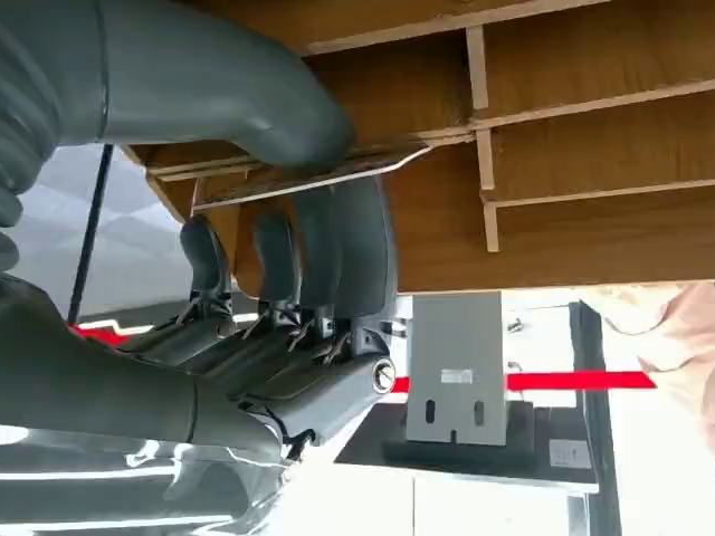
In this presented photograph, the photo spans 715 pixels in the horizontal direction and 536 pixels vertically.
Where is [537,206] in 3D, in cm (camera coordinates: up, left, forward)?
(2.1, -6.0, 16.3)

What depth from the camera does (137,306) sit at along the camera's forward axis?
368.1cm

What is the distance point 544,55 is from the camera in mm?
121

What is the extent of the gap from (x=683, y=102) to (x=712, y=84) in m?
0.030

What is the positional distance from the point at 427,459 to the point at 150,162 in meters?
0.962

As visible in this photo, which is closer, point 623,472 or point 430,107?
point 430,107

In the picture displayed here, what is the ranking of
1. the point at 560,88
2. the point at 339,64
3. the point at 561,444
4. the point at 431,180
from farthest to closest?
1. the point at 561,444
2. the point at 431,180
3. the point at 339,64
4. the point at 560,88

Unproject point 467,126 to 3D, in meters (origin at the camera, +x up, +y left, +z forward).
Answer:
(0.037, -0.028, 0.126)

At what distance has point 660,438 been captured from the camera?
9.394ft

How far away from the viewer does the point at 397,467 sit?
1.003m

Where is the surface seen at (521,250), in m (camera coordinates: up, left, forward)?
(0.006, -0.054, 0.160)

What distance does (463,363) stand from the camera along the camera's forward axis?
3.425 feet

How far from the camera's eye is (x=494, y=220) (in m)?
0.147

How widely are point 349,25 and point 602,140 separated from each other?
0.078 metres

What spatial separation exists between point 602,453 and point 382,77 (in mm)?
3385

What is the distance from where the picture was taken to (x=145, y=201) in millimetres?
2176

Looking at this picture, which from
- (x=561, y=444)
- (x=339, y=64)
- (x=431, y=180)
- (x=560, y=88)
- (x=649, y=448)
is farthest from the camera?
(x=649, y=448)

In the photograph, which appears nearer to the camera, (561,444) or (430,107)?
(430,107)

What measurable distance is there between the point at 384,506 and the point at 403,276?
3563 mm

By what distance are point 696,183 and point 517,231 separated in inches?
2.01

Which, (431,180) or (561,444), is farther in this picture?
(561,444)

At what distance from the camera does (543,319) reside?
130.89 inches

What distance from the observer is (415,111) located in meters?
0.132
